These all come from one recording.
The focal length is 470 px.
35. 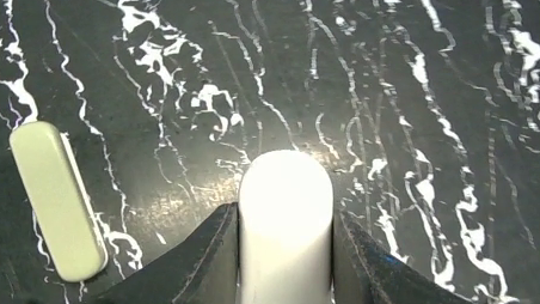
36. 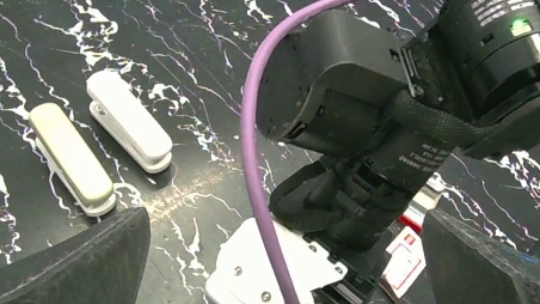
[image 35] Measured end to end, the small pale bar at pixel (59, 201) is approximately 4.1 inches.
